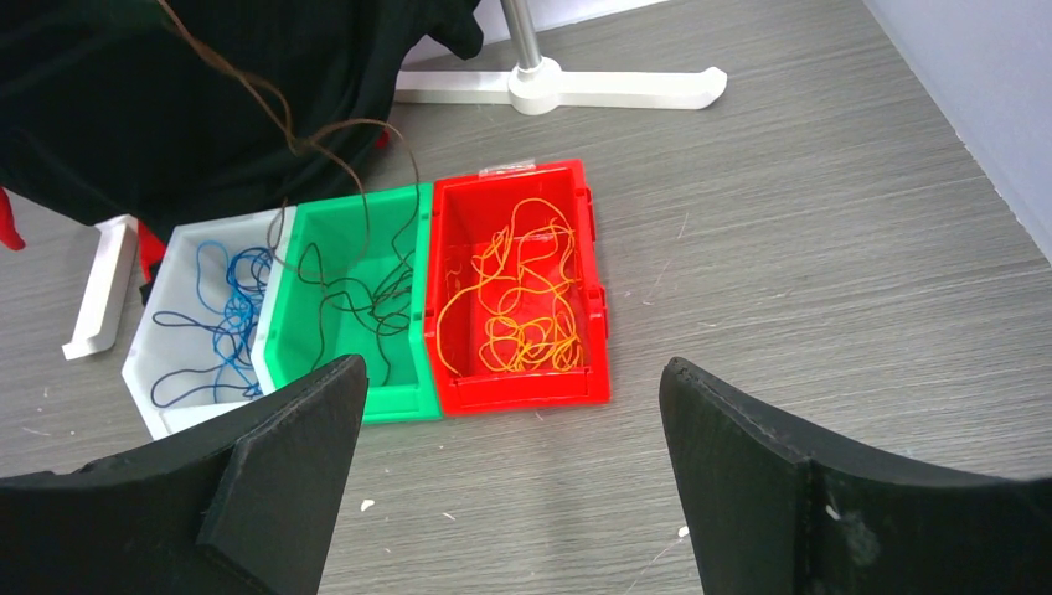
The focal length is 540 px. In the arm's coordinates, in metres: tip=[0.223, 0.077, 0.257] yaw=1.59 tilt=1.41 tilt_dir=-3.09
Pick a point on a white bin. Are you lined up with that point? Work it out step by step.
White bin: pixel (169, 350)
Spot straight below the gripper: (594, 516)
Offset right in the image ≈ -0.331 m
Offset up in the image ≈ 0.129 m
Image right, in the arm's axes = (cos(yaw), sin(yaw)) = (cos(1.59), sin(1.59)) = (-0.019, 1.000)
Image up, in the arm's axes = (-sin(yaw), cos(yaw)) = (-1.000, -0.019)
Move = offset right * image right + offset up * image up = -0.331 * (-0.019, 1.000) + 0.129 * (-1.000, -0.019) = (-0.123, -0.333) m
Goal = tip + move = (0.223, 0.077) + (-0.123, -0.333) = (0.100, -0.256) m
Length of the move = sqrt((-0.123)^2 + (-0.333)^2) = 0.355 m
Lined up (within 0.02 m)? 0.355 >= 0.02, so no
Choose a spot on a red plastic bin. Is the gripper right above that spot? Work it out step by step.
Red plastic bin: pixel (476, 198)
Spot straight below the gripper: (594, 516)
Offset right in the image ≈ -0.071 m
Offset up in the image ≈ 0.235 m
Image right, in the arm's axes = (cos(yaw), sin(yaw)) = (cos(1.59), sin(1.59)) = (-0.019, 1.000)
Image up, in the arm's axes = (-sin(yaw), cos(yaw)) = (-1.000, -0.019)
Move = offset right * image right + offset up * image up = -0.071 * (-0.019, 1.000) + 0.235 * (-1.000, -0.019) = (-0.234, -0.075) m
Goal = tip + move = (0.223, 0.077) + (-0.234, -0.075) = (-0.011, 0.002) m
Length of the move = sqrt((-0.234)^2 + (-0.075)^2) = 0.246 m
Lined up (within 0.02 m)? 0.246 >= 0.02, so no
